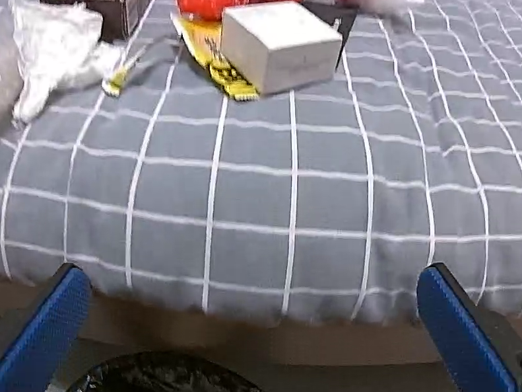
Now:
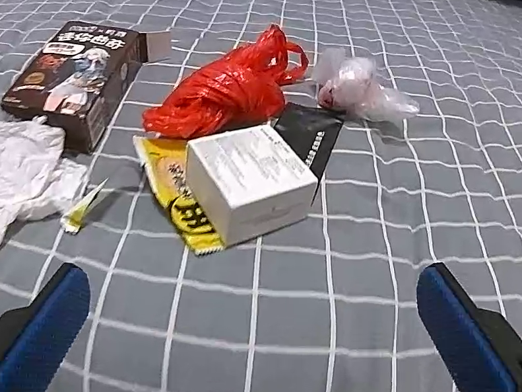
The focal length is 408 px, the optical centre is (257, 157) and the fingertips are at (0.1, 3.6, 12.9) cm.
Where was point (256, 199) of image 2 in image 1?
[290, 45]
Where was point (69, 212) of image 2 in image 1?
[110, 76]
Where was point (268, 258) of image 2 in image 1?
[302, 104]
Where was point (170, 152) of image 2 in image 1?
[203, 28]
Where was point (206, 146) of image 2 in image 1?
[241, 11]
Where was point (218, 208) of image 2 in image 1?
[254, 60]
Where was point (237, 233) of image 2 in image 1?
[273, 81]
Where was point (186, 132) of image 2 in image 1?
[218, 9]
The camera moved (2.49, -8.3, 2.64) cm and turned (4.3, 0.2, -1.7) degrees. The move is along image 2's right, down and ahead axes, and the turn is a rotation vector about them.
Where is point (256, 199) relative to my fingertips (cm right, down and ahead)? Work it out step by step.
Same point in image 1: (290, 45)
Lens distortion: small
Without the rotation = (290, 45) rotated by (-4.3, -0.2, 1.7) degrees = (291, 78)
Disparity in y = 78 − 199 = -121 px
Pixels from centre = 78 − 157 = -79 px
Depth = (focal length × move down − pixels from centre × move ahead) ÷ disparity = (408 × (-8.3) − (-79) × 2.64) ÷ (-121) = (-3386.4 − (-208.56)) ÷ (-121) = -3177.84 ÷ (-121) = 26.3 cm
Right of the camera = (x − centre x) × depth ÷ focal length = (256 − 257) × 26.3 ÷ 408 = -0.1 cm
Down from the camera = (y − centre y) × depth ÷ focal length = (199 − 157) × 26.3 ÷ 408 = 2.7 cm
Offset = (right, down, depth) − fingertips = (-0.1, 2.7, 26.3) − (0.1, 3.6, 12.9) = (-0.2, -0.9, 13.4) cm
Would the fingertips close on that exact spot? no
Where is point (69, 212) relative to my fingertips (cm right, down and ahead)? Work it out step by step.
Same point in image 1: (110, 76)
Lens distortion: too large to triangulate
Depth ≈ 27.3 cm
Right of the camera ≈ -13.7 cm
Down from the camera ≈ 4.0 cm
Offset = (right, down, depth) − fingertips = (-13.7, 4.0, 27.3) − (0.1, 3.6, 12.9) = (-13.8, 0.4, 14.4) cm
Would the fingertips close on that exact spot? no
